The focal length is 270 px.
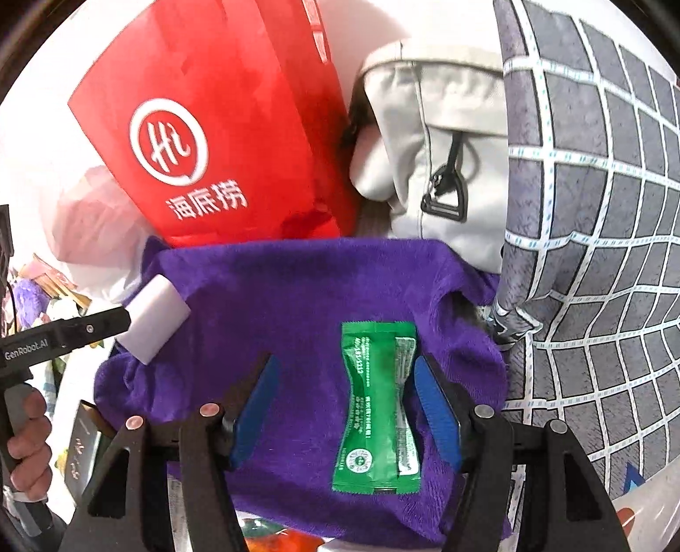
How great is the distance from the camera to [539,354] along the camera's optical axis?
0.132m

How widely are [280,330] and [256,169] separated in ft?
0.424

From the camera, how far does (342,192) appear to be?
226mm

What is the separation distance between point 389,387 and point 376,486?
66 millimetres

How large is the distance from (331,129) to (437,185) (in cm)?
9.6

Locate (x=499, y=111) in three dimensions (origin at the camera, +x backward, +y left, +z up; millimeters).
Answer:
(-115, -91, 97)

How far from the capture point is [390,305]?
0.668 feet

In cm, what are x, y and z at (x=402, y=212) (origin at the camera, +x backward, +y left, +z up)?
(-20.9, -5.0, 5.1)

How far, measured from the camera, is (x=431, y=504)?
9.4 centimetres

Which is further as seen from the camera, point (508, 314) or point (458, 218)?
point (458, 218)

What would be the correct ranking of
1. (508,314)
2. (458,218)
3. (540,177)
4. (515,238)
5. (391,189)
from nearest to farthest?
(540,177) → (515,238) → (508,314) → (458,218) → (391,189)

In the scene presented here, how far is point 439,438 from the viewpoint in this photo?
0.074 m

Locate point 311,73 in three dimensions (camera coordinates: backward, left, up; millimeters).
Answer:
(-155, 21, 147)

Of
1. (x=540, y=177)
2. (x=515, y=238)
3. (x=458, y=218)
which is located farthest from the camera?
(x=458, y=218)

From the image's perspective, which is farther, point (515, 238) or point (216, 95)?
point (216, 95)

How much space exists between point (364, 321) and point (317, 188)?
0.106m

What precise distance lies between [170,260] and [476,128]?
0.329 m

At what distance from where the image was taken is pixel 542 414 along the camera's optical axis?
10.6cm

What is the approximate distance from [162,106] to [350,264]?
0.200m

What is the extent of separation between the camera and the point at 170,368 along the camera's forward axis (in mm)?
216

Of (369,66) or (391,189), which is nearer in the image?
(369,66)

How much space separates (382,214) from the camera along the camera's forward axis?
262mm

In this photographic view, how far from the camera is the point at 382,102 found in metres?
0.149
